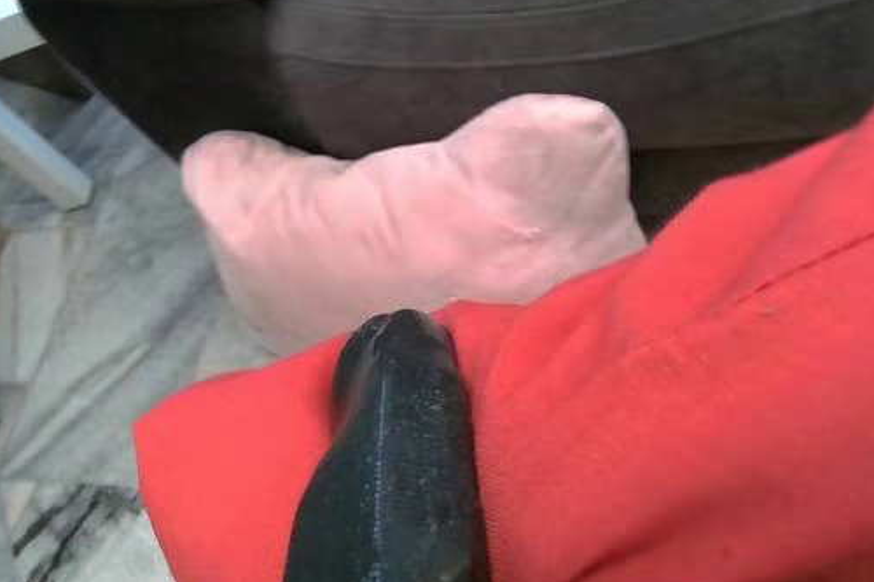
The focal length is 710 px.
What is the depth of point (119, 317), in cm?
100.2
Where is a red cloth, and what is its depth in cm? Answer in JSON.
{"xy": [719, 420], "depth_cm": 5.5}
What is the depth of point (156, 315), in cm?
98.0
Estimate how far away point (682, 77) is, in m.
0.496
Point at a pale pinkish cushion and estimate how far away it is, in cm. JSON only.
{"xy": [490, 214], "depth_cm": 53.4}
